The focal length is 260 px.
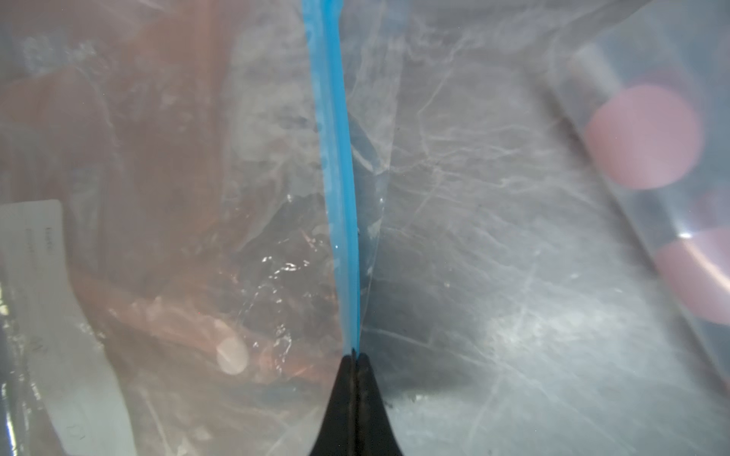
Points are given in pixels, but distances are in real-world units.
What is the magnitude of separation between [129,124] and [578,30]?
0.192 meters

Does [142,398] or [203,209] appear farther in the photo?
[142,398]

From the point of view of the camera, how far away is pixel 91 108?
13.3 cm

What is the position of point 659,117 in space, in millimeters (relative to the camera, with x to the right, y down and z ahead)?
(94, -31, 79)

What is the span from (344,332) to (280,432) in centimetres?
6.1

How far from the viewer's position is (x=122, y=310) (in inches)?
5.51

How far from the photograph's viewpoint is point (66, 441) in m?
0.163

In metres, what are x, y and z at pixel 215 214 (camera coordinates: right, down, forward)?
(-0.067, -0.004, 0.121)

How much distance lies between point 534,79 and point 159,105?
0.160m

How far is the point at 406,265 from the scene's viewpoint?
0.103m

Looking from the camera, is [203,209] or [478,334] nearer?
[478,334]

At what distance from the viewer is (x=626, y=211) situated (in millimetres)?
84

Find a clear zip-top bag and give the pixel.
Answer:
[178,276]

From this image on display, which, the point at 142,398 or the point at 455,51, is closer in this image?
the point at 455,51

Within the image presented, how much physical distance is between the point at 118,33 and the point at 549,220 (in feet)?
0.675

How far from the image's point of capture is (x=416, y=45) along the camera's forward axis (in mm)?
95

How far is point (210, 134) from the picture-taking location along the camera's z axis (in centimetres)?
11.8

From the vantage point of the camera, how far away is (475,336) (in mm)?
99
